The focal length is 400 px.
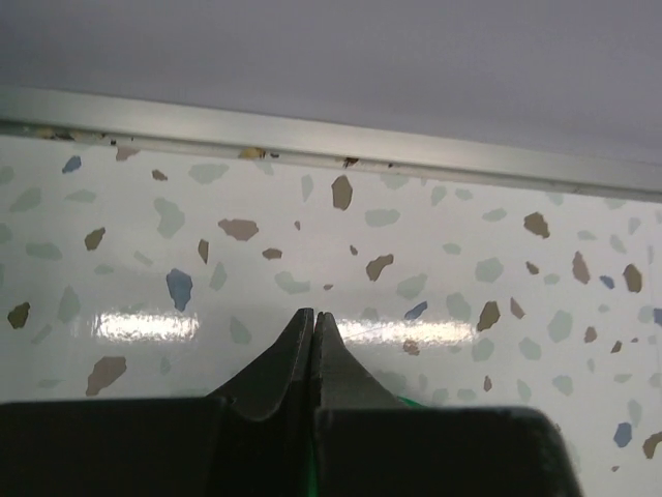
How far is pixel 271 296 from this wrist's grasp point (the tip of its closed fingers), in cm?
7.2

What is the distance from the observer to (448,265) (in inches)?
9.38

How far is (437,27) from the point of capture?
223 millimetres

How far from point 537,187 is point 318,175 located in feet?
0.480

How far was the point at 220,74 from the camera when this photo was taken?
8.85 inches

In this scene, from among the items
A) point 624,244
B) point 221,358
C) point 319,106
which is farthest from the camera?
point 624,244

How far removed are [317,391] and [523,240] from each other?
0.214 meters

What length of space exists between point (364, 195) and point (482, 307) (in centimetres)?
9.6

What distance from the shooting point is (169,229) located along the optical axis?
210 millimetres

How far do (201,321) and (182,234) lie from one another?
0.152ft

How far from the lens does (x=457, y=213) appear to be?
0.245 metres

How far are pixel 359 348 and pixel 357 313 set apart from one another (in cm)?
1.9

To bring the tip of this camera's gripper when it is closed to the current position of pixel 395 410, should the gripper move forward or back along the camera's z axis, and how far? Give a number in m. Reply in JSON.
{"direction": "back", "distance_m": 0.114}

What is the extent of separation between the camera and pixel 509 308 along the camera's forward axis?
0.242 meters

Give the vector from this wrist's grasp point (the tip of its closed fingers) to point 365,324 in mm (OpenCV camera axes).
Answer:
(24, 16, 75)

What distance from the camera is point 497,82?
0.799 feet

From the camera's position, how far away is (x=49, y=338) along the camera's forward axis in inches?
7.55

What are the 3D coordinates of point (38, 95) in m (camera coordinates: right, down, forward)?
(-0.154, -0.081, 0.206)

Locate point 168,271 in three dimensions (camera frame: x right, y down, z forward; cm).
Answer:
(-8.7, 1.0, 20.7)

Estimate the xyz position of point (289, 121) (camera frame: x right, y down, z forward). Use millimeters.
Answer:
(-28, -76, 235)

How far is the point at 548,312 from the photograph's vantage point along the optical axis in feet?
0.811

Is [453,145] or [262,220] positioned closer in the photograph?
[262,220]

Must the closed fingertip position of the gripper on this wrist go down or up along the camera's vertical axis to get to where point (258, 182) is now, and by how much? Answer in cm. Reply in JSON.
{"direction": "up", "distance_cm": 6.3}

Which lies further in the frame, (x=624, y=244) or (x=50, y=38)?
(x=624, y=244)

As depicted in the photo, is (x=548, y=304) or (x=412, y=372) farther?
(x=548, y=304)

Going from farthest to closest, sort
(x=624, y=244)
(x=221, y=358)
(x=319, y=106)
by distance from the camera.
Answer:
(x=624, y=244)
(x=319, y=106)
(x=221, y=358)

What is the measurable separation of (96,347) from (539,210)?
0.265 metres
